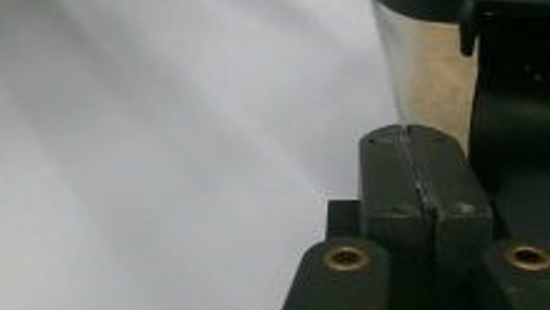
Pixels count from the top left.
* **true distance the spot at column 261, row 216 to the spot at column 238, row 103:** 4.3 cm
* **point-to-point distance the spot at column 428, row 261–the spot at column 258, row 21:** 14.5 cm
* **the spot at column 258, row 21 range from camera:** 20.2 cm
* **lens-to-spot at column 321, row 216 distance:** 15.8 cm
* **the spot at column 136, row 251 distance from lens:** 17.4 cm
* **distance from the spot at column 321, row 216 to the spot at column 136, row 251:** 5.8 cm
